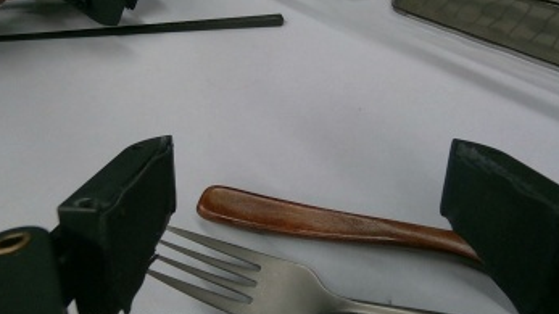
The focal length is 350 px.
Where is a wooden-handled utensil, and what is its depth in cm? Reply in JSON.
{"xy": [311, 221], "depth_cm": 13.7}
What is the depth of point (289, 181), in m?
0.16
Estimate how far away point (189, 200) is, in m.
0.16
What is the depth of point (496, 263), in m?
0.07
